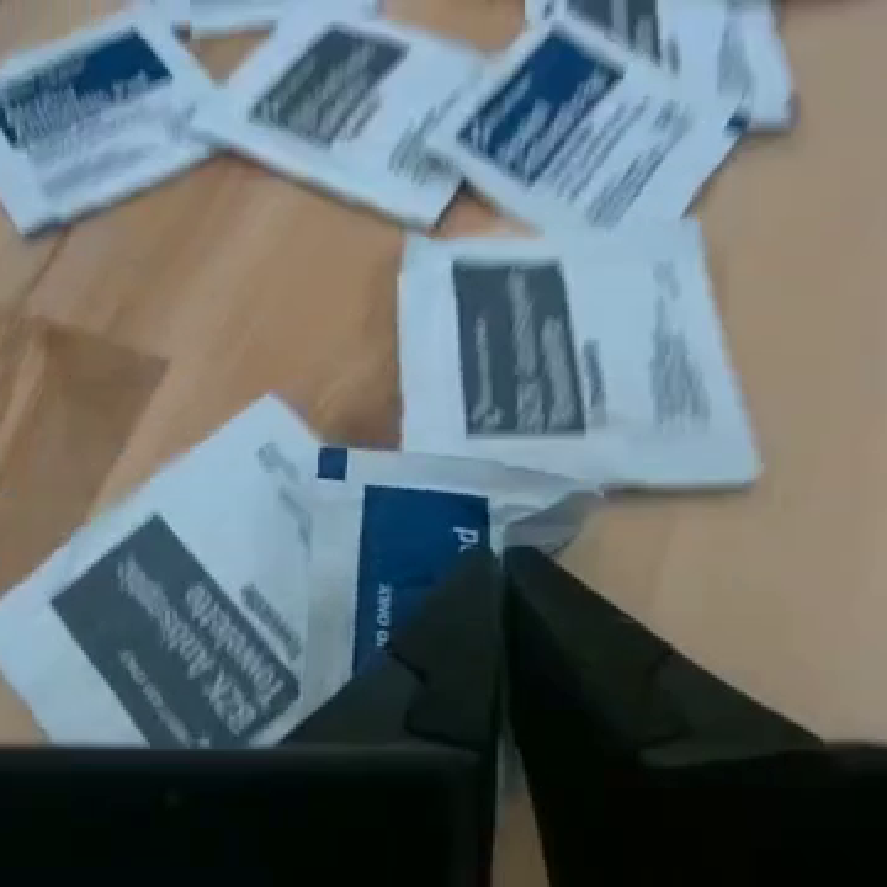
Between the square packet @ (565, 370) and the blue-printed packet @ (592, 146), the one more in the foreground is the square packet.
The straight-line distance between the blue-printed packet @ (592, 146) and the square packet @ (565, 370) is 2.1 inches.
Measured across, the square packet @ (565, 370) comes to 2.2 inches.
